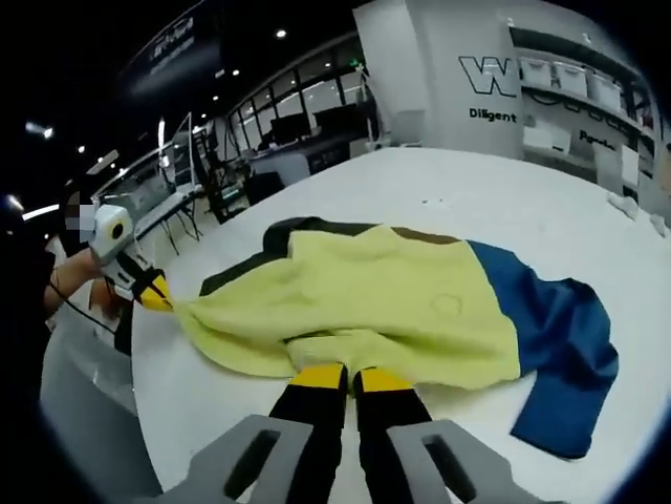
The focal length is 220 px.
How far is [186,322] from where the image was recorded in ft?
0.730

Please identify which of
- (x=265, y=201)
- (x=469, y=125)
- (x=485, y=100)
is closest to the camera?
(x=265, y=201)

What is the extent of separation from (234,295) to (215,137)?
2.917 metres

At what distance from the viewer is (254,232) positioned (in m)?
0.451

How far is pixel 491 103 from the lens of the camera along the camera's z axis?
1.480 metres

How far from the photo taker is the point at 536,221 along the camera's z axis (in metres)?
0.285

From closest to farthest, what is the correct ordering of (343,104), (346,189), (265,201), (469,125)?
(346,189) < (265,201) < (469,125) < (343,104)

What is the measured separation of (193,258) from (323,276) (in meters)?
0.374

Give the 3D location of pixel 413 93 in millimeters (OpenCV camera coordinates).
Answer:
(675, -1748, 1729)

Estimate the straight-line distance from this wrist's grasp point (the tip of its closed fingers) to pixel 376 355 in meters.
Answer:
0.030

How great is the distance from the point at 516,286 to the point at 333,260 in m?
0.225

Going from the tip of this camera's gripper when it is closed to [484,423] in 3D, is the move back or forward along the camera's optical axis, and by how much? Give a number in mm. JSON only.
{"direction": "back", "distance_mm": 20}

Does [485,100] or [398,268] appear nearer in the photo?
[398,268]

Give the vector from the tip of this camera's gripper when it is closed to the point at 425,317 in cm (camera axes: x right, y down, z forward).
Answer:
(5.8, -0.6, 6.0)

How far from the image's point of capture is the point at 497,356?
0.136m

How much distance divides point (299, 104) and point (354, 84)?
141.7 centimetres

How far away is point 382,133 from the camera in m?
2.172

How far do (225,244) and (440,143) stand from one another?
2554mm

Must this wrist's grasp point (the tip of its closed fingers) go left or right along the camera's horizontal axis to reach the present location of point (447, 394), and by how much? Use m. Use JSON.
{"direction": "right", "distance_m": 0.065}

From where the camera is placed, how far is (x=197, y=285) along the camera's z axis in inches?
13.12

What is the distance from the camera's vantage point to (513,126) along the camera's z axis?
1.471 metres

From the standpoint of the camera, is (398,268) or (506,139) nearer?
(398,268)

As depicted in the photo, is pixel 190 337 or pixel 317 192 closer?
pixel 190 337

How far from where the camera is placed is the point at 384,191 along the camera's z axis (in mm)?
486

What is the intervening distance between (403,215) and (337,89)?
3855 mm

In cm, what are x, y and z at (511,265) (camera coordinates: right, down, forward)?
(19.9, 0.3, 21.8)

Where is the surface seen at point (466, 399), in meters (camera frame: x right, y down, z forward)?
(0.090, 0.104, 0.128)
